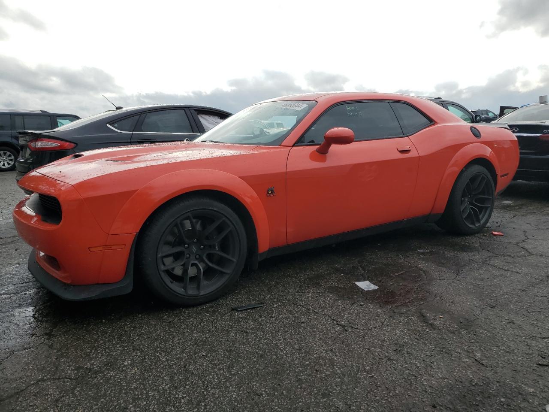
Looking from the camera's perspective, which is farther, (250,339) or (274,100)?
(274,100)

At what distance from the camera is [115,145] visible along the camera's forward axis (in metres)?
4.88

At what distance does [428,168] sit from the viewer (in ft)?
11.4

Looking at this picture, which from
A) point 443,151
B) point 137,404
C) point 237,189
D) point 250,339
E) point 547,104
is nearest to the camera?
point 137,404

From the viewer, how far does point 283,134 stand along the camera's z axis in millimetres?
2957

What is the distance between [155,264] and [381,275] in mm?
1669

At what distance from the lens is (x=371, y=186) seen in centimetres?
314

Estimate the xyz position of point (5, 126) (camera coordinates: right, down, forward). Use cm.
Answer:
(-771, -227, 1125)

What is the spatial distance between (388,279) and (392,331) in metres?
0.77

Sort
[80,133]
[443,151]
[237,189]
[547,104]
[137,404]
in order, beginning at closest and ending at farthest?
[137,404]
[237,189]
[443,151]
[80,133]
[547,104]

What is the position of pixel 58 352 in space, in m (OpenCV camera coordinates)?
(-1.11, 0.76, 2.03)

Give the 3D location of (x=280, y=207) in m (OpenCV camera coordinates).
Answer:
(0.04, 0.01, 2.74)

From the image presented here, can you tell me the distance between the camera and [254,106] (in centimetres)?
377

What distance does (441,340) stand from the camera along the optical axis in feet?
6.82

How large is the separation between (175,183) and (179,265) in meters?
0.51

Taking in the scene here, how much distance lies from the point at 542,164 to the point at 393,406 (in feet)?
17.5

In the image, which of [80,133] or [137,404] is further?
[80,133]

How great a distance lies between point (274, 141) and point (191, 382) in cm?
176

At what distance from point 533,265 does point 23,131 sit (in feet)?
18.6

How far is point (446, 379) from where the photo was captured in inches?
69.9

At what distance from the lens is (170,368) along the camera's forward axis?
6.21 feet

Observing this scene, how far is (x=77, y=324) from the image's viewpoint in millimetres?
2311

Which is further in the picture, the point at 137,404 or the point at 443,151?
the point at 443,151
